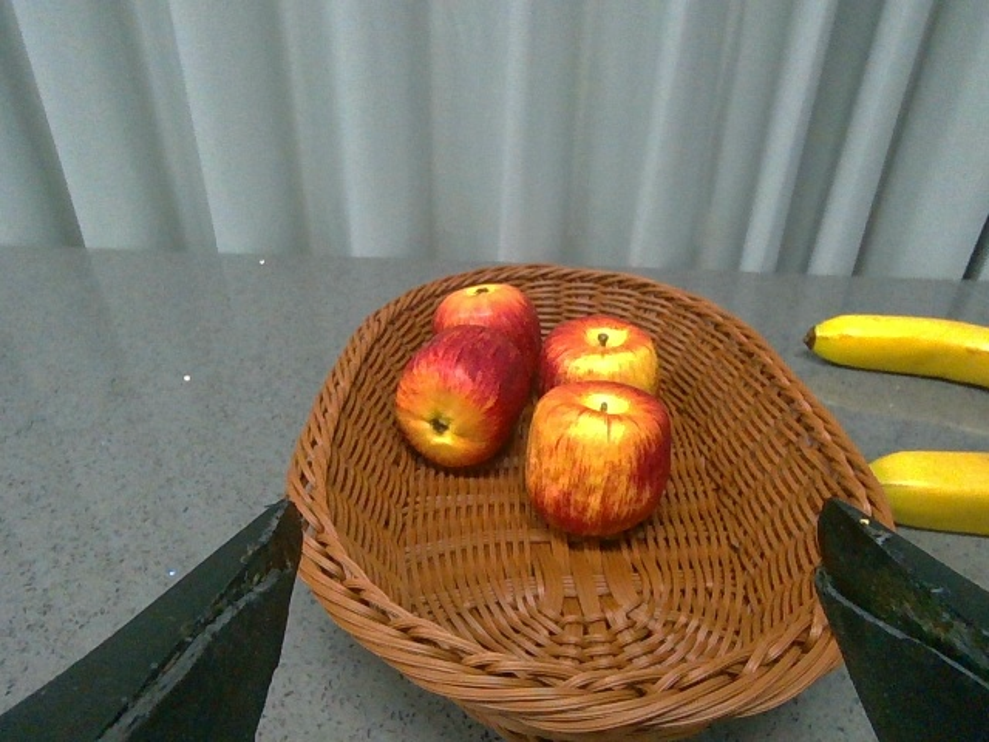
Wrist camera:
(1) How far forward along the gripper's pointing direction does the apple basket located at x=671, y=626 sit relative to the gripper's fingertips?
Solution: 86 mm
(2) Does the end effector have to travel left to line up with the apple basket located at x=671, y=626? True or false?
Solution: false
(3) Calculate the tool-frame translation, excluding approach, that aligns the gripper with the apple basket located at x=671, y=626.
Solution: right: 62 mm / down: 139 mm
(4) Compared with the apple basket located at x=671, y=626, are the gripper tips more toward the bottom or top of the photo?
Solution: top
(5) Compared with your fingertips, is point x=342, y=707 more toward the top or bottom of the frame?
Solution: bottom
